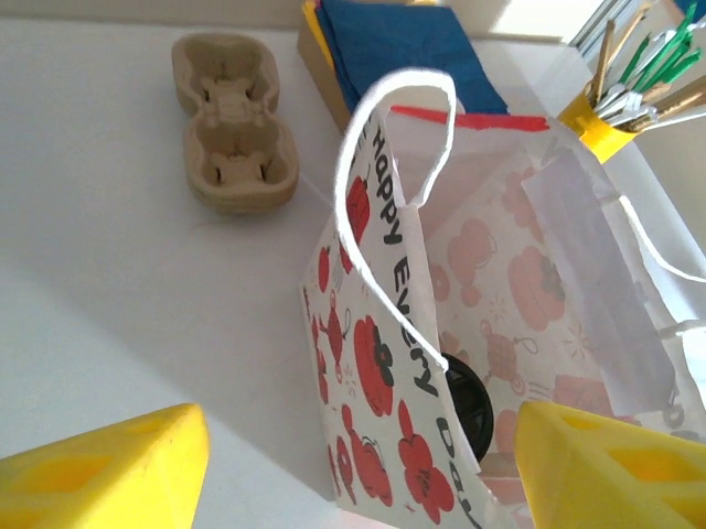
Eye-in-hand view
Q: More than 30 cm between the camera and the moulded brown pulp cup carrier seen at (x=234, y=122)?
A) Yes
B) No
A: A) Yes
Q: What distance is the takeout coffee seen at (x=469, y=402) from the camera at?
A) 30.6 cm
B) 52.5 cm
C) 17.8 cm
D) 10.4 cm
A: A) 30.6 cm
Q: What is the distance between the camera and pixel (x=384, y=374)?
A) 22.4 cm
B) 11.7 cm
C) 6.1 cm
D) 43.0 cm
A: A) 22.4 cm
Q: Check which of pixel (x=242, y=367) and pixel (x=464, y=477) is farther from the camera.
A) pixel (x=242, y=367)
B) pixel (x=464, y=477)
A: A) pixel (x=242, y=367)
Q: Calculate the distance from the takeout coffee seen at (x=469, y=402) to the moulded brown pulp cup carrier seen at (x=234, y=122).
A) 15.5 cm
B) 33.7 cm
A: B) 33.7 cm
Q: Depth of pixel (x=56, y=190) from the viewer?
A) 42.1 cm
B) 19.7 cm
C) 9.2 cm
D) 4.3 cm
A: A) 42.1 cm
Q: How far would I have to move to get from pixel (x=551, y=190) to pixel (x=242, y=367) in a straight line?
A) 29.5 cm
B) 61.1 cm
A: A) 29.5 cm
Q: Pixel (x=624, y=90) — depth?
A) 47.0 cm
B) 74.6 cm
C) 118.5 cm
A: A) 47.0 cm
